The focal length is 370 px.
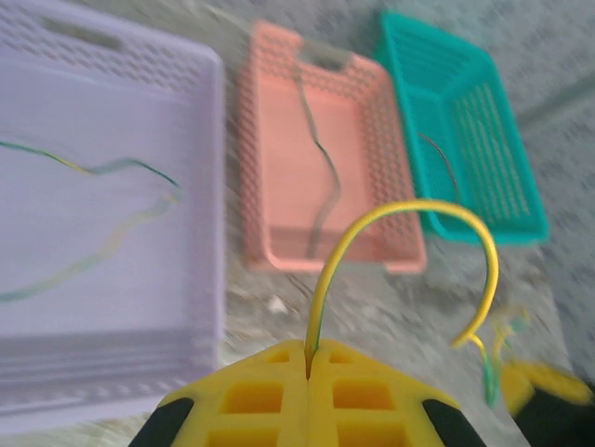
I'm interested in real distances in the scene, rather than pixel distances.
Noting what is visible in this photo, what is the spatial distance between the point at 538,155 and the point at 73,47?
89.0cm

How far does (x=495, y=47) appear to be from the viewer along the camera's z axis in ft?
2.099

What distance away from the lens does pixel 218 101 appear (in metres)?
0.368

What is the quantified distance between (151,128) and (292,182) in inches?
7.05

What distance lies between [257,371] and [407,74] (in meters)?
0.663

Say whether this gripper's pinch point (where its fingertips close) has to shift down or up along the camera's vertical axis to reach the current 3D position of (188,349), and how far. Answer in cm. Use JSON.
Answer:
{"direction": "down", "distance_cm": 8.8}

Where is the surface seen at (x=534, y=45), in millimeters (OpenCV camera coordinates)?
(412, -317, 640)

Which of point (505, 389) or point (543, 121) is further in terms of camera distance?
point (543, 121)

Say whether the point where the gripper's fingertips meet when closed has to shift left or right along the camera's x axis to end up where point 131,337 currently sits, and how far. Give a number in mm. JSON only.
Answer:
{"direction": "left", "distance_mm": 160}

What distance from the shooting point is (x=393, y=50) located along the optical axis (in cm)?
50.2

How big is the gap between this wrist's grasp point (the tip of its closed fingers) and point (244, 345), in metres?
0.313

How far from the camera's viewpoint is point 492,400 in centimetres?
53.2

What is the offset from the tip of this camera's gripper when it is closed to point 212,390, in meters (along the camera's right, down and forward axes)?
(-0.018, -0.004, -0.026)

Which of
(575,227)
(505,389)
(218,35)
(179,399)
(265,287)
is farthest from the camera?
(575,227)

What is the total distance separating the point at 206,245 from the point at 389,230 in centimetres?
24.9

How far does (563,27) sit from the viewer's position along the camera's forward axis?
607mm

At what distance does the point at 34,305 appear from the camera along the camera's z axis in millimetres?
309

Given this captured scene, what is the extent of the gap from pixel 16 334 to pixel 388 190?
1.403ft

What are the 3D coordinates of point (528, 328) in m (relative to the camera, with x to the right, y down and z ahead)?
(0.392, 0.180, 0.625)

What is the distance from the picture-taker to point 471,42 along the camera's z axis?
62.6cm

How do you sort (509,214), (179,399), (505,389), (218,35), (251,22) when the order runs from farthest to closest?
(509,214) > (251,22) > (218,35) > (505,389) > (179,399)

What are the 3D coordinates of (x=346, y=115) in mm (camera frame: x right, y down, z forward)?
(68, -168, 563)

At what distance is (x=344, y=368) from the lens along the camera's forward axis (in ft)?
0.244

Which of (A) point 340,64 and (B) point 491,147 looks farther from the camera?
(B) point 491,147

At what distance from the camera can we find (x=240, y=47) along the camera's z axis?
0.511 metres

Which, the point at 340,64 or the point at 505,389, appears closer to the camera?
the point at 505,389

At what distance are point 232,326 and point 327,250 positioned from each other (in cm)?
15.4
